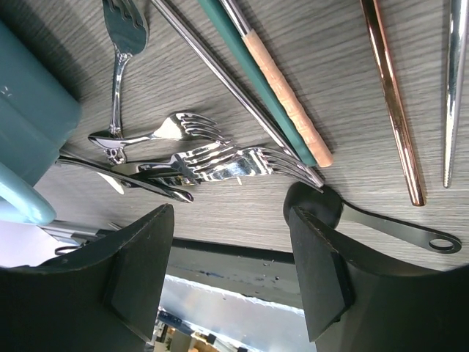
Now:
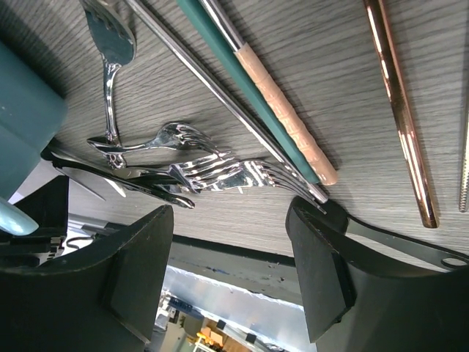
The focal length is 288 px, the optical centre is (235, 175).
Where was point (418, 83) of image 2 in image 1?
[405, 63]
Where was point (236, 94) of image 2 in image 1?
[241, 81]
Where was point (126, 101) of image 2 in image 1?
[133, 92]
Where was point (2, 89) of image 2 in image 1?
[16, 76]
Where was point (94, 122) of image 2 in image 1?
[98, 116]
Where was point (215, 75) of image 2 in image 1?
[222, 62]
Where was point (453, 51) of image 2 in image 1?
[433, 32]
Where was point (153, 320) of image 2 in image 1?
on the gripper
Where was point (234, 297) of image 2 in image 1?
[226, 304]
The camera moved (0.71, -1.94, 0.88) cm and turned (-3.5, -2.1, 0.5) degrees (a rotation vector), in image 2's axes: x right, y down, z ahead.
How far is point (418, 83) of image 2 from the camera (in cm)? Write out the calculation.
Same point in image 1: (405, 63)
Lens distortion: small
Corrected for the turn = (405, 63) rotated by (3.5, 2.1, -0.5) degrees = (423, 38)
Parallax in y = 38 − 83 = -45 px
Pixels from centre = 38 − 175 = -137 px
Depth = (focal length × move down − pixels from centre × move ahead) ÷ parallax = (288 × (-1.94) − (-137) × 0.88) ÷ (-45) = (-558.72 − (-120.56)) ÷ (-45) = -438.16 ÷ (-45) = 9.7 cm
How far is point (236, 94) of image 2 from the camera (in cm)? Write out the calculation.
Same point in image 1: (241, 81)
Lens distortion: small
Corrected for the turn = (241, 81) rotated by (3.5, 2.1, -0.5) degrees = (251, 61)
Parallax in y = 61 − 94 = -33 px
Pixels from centre = 61 − 175 = -114 px
Depth = (focal length × move down − pixels from centre × move ahead) ÷ parallax = (288 × (-1.94) − (-114) × 0.88) ÷ (-33) = (-558.72 − (-100.32)) ÷ (-33) = -458.4 ÷ (-33) = 13.9 cm
